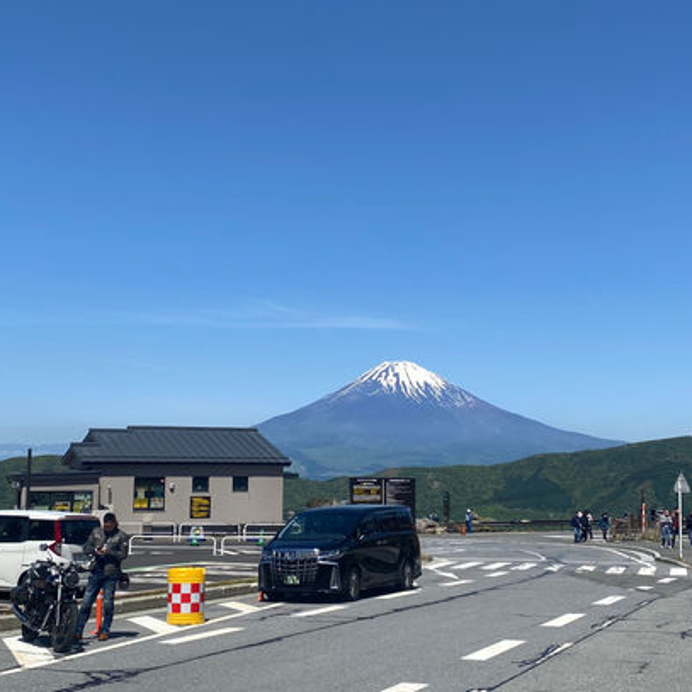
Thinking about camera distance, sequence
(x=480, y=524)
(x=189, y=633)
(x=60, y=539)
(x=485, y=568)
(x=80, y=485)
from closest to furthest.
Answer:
(x=189, y=633), (x=60, y=539), (x=485, y=568), (x=80, y=485), (x=480, y=524)

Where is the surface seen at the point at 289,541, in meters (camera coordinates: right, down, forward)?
(-1.18, 4.10, 22.97)

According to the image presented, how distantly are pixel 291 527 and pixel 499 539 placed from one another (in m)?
40.4

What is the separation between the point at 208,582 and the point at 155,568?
590 cm

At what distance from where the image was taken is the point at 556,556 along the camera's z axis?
43.8 m

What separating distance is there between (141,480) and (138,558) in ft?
79.7

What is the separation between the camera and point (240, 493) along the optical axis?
6191 cm

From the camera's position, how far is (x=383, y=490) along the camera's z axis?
180ft

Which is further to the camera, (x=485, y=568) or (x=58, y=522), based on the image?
(x=485, y=568)

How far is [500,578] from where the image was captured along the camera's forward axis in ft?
101

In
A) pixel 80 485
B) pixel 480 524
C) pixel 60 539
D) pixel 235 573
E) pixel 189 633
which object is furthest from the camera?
pixel 480 524

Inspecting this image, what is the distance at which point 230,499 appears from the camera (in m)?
61.6

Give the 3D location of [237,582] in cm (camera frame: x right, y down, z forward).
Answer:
(-245, 534, 2469)

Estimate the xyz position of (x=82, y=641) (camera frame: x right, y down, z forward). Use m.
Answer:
(-3.74, 4.21, 15.49)

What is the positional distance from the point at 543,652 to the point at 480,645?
0.98m

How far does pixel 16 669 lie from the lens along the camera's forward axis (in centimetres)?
1325

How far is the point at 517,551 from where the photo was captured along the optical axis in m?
48.0

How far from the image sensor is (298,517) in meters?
24.4

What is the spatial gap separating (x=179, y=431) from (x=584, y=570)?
35.2 metres

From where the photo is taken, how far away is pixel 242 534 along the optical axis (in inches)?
2221

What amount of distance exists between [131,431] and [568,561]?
106 ft

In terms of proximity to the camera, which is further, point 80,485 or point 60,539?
point 80,485

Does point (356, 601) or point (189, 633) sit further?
point (356, 601)
